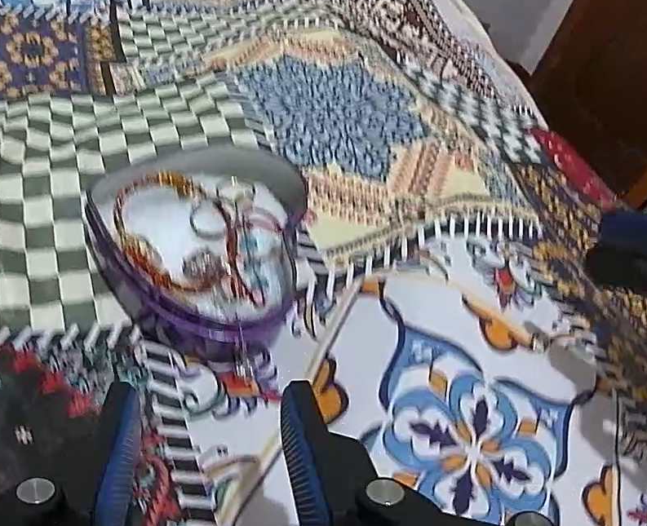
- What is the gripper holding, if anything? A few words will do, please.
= Nothing; it's empty.
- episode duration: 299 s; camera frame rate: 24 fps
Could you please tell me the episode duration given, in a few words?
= 299 s
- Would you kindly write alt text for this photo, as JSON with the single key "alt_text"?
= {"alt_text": "A purple heart-shaped box of jewellery on a colourful patterned cloth, with gripper jaws in the foreground."}
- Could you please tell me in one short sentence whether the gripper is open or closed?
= The gripper is open.
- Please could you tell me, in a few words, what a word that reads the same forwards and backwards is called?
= A palindrome
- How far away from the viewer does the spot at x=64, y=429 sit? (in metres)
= 0.159
